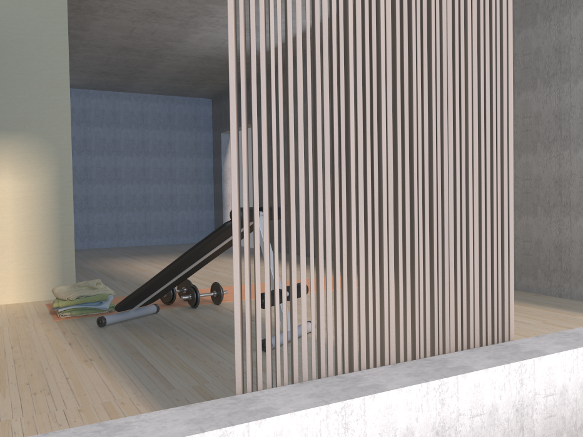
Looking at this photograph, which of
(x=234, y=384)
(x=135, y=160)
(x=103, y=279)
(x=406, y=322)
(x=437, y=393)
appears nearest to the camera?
(x=437, y=393)

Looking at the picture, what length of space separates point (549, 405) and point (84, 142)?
9179 millimetres

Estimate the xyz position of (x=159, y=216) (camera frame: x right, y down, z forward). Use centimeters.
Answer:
(-244, -4, 1027)

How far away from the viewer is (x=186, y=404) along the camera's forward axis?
7.05ft

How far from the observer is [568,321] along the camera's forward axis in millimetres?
3449

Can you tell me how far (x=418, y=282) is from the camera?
1.83 metres

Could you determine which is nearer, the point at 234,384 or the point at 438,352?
the point at 438,352

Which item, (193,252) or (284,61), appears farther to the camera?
(284,61)

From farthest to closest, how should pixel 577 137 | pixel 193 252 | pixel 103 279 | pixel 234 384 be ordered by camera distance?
pixel 103 279 → pixel 577 137 → pixel 193 252 → pixel 234 384

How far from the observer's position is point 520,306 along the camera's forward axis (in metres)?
3.95

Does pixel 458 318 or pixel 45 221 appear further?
pixel 45 221

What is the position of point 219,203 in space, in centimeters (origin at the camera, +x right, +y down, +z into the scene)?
(-135, -28, 1050)

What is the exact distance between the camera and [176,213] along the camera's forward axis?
10.4m

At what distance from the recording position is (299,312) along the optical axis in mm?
3871

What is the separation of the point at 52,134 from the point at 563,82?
402 cm

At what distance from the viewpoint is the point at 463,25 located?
1.88 meters

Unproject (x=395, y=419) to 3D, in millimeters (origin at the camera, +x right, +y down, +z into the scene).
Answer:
(284, 550, 1514)

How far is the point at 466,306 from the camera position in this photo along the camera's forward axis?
1947mm

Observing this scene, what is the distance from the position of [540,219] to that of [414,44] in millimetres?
3078

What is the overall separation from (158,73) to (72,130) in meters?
2.12

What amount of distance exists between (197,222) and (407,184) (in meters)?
9.10

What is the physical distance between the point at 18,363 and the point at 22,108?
2451 millimetres

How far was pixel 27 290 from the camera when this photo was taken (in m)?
4.47
